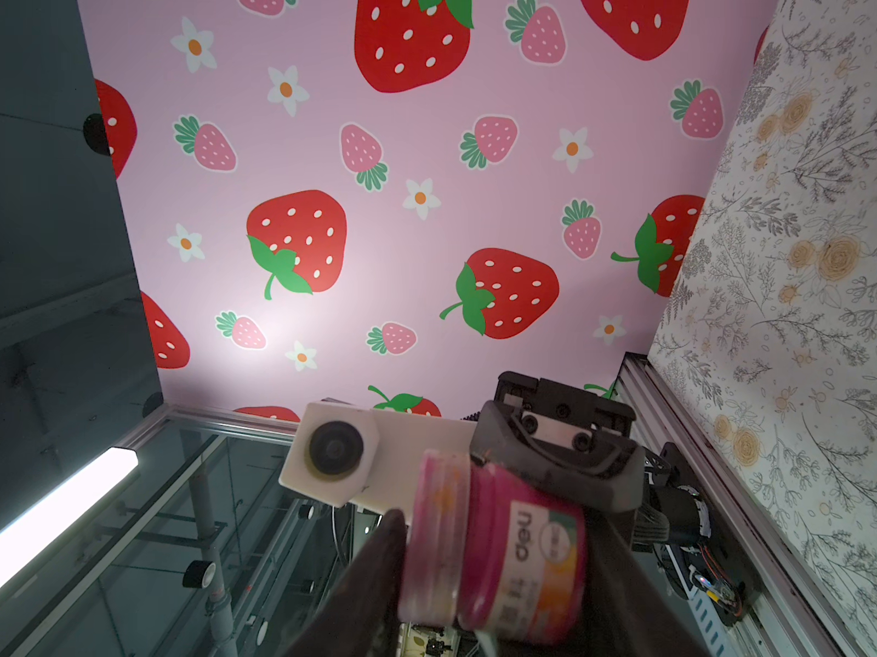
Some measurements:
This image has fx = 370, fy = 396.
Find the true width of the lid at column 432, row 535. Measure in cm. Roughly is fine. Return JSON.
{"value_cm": 1}
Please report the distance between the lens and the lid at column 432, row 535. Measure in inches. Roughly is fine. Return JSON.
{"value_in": 3}
